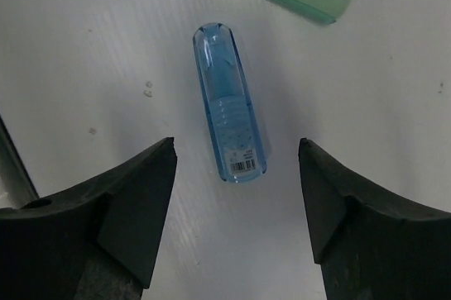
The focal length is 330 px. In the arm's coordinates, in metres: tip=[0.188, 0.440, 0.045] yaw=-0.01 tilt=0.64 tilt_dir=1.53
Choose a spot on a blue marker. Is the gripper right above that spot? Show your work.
Blue marker: at (230, 111)
Spot straight below the gripper: (236, 132)
Offset right in the picture: about -0.003 m
Offset up in the picture: about 0.011 m
Picture right, in the arm's axes = (cos(yaw), sin(yaw)) = (cos(-0.01), sin(-0.01)) = (1.000, -0.010)
Picture up, in the arm's axes = (-sin(yaw), cos(yaw)) = (0.010, 1.000)
Move = offset right * picture right + offset up * picture up = -0.003 * (1.000, -0.010) + 0.011 * (0.010, 1.000) = (-0.003, 0.011) m
New position = tip + move = (0.188, 0.440) + (-0.003, 0.011) = (0.185, 0.451) m
Distance to move = sqrt((-0.003)^2 + 0.011^2) = 0.011 m
Lined up (within 0.02 m)? 0.011 < 0.02, so yes
